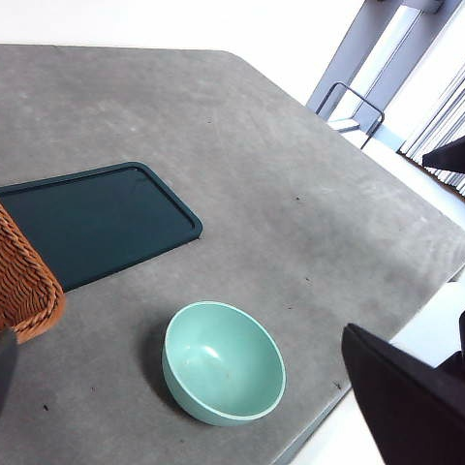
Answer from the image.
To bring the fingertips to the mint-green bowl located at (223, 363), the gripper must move 1.7 inches to the right, 8.5 inches down and 10.9 inches forward.
